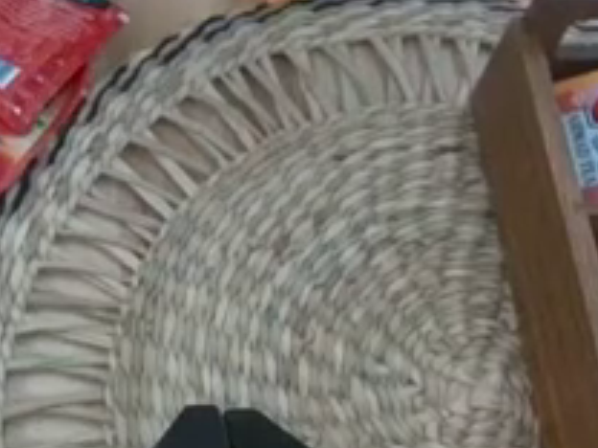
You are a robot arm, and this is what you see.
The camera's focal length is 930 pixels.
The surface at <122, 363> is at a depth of 33 centimeters.
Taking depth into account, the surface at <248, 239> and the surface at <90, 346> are 7 centimeters apart.
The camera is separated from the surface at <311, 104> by 40 centimeters.
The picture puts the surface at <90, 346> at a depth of 33 centimeters.
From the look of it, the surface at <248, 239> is 36 centimeters from the camera.
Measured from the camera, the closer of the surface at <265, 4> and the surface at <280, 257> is the surface at <280, 257>.
